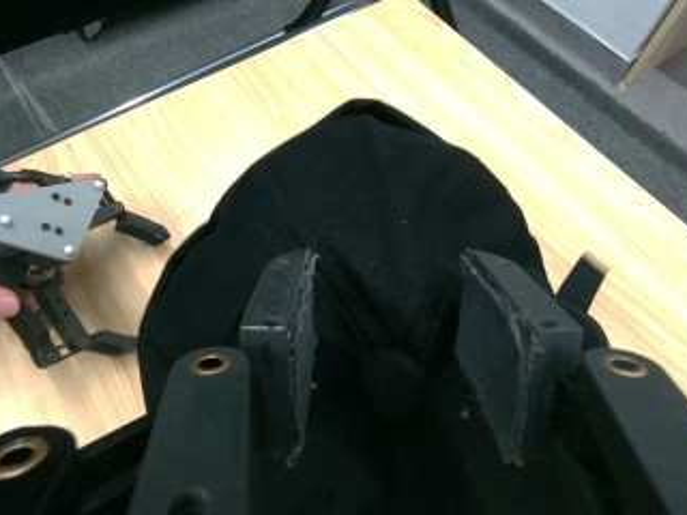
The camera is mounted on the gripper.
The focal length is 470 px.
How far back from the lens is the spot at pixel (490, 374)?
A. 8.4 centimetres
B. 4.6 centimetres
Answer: A.
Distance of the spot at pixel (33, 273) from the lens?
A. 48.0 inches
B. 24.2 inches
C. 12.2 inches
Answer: C.
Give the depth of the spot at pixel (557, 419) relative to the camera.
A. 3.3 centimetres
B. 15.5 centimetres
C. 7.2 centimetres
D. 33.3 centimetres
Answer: C.
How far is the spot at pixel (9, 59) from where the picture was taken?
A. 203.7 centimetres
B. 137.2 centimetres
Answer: B.
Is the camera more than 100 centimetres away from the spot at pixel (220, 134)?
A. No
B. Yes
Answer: A.
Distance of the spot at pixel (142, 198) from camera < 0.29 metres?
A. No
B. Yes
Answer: A.
